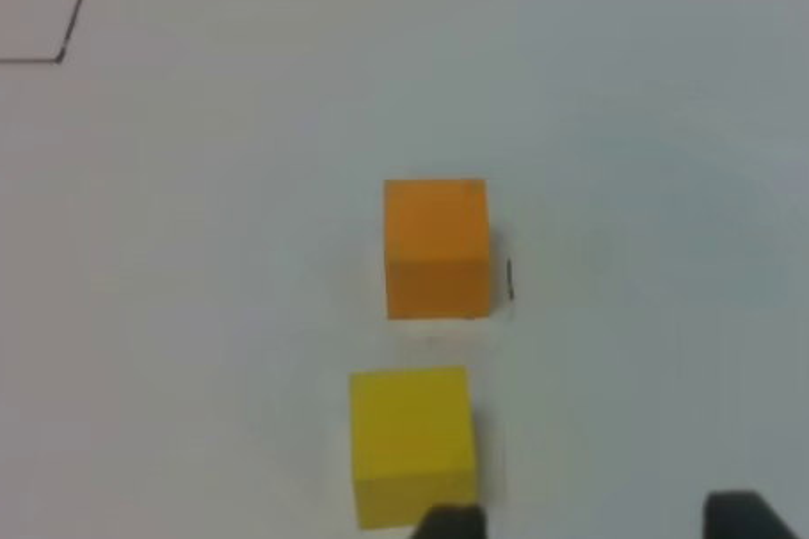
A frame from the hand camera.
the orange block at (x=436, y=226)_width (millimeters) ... 38
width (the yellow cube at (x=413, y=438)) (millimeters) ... 39
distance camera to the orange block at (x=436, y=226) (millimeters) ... 401
